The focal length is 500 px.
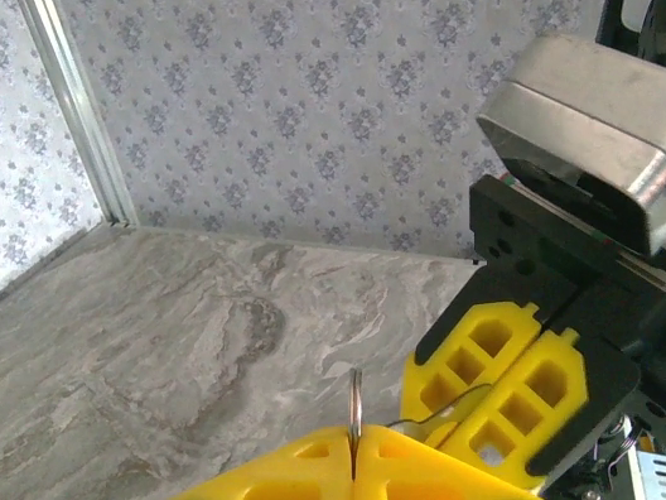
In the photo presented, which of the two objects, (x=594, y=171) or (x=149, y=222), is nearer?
(x=594, y=171)

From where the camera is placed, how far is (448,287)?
64.7cm

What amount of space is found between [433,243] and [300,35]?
357 mm

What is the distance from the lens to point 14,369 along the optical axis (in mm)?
585

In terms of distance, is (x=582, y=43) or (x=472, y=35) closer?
(x=582, y=43)

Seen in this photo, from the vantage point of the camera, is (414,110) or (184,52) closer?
(414,110)

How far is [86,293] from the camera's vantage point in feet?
2.30

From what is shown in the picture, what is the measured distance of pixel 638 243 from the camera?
119 millimetres

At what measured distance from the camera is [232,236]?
800 mm

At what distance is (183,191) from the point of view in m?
0.88

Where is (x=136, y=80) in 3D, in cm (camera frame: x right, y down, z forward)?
(-30.7, -26.5, 79.0)

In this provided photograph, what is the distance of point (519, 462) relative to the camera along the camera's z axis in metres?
0.13

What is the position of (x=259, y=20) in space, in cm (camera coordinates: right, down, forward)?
(-9.9, -30.8, 67.9)

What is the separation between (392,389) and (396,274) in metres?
0.20

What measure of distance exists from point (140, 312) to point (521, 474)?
60.9cm

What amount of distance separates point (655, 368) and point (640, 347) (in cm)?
2.8

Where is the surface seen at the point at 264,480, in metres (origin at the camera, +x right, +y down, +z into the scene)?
(-0.010, 0.033, 0.070)

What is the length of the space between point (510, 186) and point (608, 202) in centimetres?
5.6

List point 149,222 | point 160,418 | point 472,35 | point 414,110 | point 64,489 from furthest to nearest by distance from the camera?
point 149,222
point 414,110
point 472,35
point 160,418
point 64,489

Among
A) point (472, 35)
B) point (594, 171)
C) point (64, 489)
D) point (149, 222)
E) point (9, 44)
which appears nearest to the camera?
point (594, 171)

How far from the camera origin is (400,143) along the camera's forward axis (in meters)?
0.71

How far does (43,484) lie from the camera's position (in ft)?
1.49

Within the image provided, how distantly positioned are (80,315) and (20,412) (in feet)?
0.53
